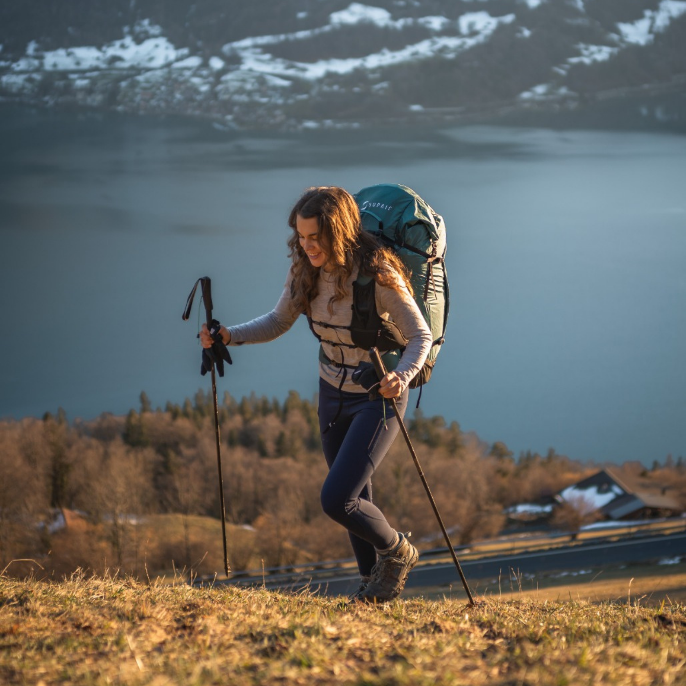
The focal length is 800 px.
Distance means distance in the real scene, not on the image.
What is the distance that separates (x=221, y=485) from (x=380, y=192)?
200 centimetres

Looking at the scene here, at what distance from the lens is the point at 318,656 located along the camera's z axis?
9.83ft

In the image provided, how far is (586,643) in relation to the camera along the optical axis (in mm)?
3217

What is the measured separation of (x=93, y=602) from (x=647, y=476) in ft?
200

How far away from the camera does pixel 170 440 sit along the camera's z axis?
6444 centimetres

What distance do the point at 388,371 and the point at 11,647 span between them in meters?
2.09

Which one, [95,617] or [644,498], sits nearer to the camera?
[95,617]

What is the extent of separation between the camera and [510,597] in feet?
16.8

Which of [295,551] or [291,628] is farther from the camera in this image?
[295,551]

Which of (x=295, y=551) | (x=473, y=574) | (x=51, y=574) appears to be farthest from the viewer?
(x=295, y=551)

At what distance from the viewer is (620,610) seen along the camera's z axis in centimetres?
429

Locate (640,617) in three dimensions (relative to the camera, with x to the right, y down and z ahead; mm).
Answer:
(1493, 1376, 3988)

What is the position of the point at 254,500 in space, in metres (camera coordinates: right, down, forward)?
(-6.16, 10.91, 55.12)

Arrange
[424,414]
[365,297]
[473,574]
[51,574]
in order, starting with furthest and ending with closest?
[424,414]
[473,574]
[51,574]
[365,297]

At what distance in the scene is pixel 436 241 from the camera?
4285 millimetres

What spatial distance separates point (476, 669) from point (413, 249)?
213 cm

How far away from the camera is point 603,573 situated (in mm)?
28469

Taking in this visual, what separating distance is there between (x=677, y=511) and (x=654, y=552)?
71.9ft

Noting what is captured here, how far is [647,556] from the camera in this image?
30781 millimetres

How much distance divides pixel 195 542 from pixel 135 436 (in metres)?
22.9

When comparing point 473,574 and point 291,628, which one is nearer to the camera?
point 291,628

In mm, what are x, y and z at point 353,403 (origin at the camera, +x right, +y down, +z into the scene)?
(52, 309, 4059)

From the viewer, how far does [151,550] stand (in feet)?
140
